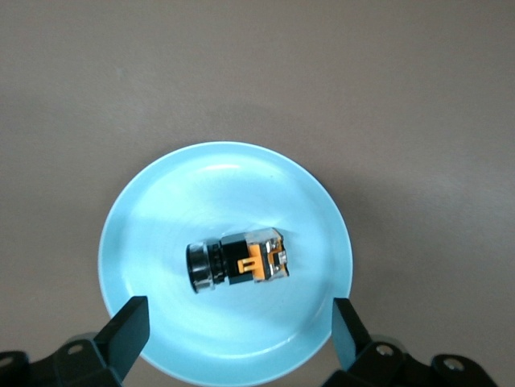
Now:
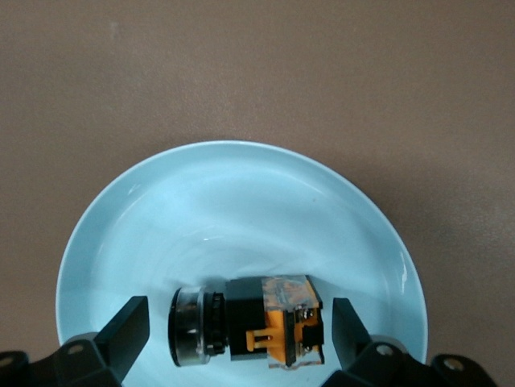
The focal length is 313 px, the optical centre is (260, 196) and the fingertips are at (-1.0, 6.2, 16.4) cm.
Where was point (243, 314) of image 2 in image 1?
[234, 251]
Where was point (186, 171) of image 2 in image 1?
[182, 167]
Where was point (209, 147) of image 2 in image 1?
[196, 148]
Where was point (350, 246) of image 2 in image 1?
[299, 206]
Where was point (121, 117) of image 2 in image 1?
[130, 134]
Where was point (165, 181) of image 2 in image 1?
[168, 175]
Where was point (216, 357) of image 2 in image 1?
[220, 284]
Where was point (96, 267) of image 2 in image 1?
[123, 238]
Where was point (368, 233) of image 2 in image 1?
[311, 195]
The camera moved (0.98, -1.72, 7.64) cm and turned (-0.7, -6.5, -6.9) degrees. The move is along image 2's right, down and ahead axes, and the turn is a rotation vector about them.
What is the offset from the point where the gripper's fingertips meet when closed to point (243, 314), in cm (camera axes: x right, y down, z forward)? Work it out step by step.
Match in image 1: (234, 251)
Lens distortion: small
With the camera's turn undone = (234, 251) rotated by (0.7, 6.5, 6.9) degrees = (263, 245)
Parallax in y = 245 − 314 = -69 px
Pixels from centre = 245 − 196 = 49 px
Depth = (focal length × move down − pixels from centre × move ahead) ÷ parallax = (313 × (-1.72) − 49 × 7.64) ÷ (-69) = (-538.36 − 374.36) ÷ (-69) = -912.72 ÷ (-69) = 13.2 cm
Right of the camera = (x − centre x) × depth ÷ focal length = (243 − 260) × 13.2 ÷ 313 = -0.7 cm
Down from the camera = (y − centre y) × depth ÷ focal length = (314 − 196) × 13.2 ÷ 313 = 5.0 cm
Offset = (right, down, depth) − fingertips = (-0.7, 5.0, 13.2) − (-1.0, 6.2, 16.4) = (0.3, -1.2, -3.2) cm
Would the fingertips close on that exact spot? maybe
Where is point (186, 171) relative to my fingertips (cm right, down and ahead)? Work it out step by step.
Match in image 1: (182, 167)
Lens distortion: small
With the camera's turn undone = (182, 167) rotated by (0.7, 6.5, 6.9) degrees = (223, 157)
Parallax in x = 223 − 186 = 37 px
Pixels from centre = 223 − 260 = -37 px
Depth = (focal length × move right − pixels from centre × move ahead) ÷ parallax = (313 × 0.98 − (-37) × 7.64) ÷ 37 = (306.74 − (-282.68)) ÷ 37 = 589.42 ÷ 37 = 15.9 cm
Right of the camera = (x − centre x) × depth ÷ focal length = (186 − 260) × 15.9 ÷ 313 = -3.8 cm
Down from the camera = (y − centre y) × depth ÷ focal length = (171 − 196) × 15.9 ÷ 313 = -1.3 cm
Offset = (right, down, depth) − fingertips = (-3.8, -1.3, 15.9) − (-1.0, 6.2, 16.4) = (-2.8, -7.5, -0.5) cm
Would the fingertips close on that exact spot? no
